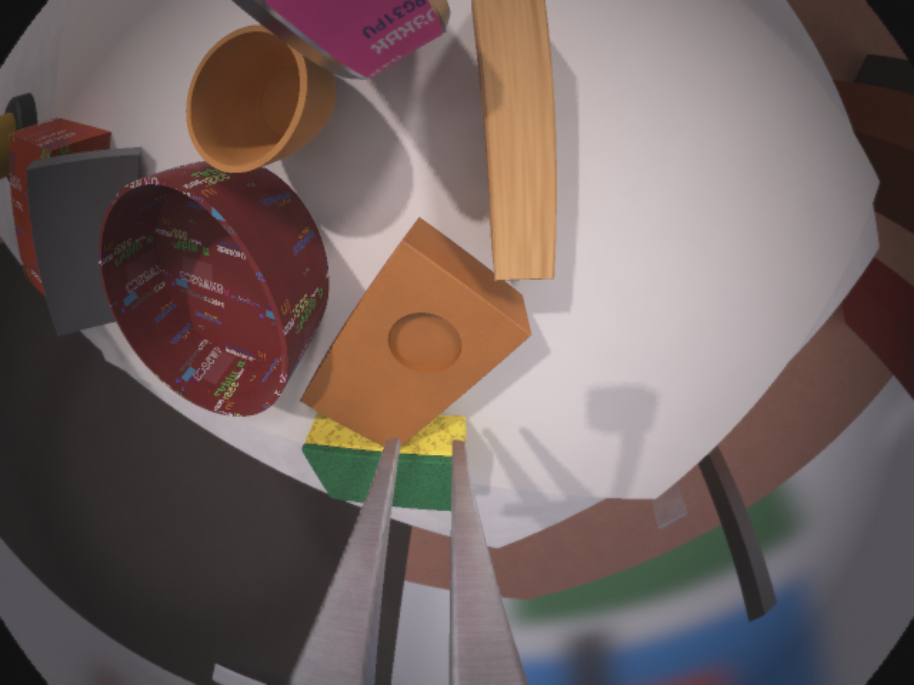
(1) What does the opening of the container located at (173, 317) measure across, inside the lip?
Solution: 12 centimetres
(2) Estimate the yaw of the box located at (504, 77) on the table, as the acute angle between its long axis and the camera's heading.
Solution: 10°
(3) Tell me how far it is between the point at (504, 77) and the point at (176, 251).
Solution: 18 centimetres
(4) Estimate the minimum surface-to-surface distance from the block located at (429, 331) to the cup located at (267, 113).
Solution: 5 centimetres
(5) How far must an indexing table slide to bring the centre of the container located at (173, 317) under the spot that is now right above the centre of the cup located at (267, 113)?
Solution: 10 centimetres
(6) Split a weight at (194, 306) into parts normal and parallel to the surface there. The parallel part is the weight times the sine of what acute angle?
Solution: 0°
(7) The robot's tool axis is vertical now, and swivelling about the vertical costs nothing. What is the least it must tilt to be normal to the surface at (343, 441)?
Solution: 88°
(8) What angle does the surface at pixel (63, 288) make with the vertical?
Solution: 39°
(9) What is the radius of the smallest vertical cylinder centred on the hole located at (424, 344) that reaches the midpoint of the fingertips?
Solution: 2 centimetres
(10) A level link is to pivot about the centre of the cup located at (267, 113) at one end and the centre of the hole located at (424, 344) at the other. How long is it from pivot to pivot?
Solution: 11 centimetres
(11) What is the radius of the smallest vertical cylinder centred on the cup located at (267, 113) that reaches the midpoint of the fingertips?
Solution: 13 centimetres
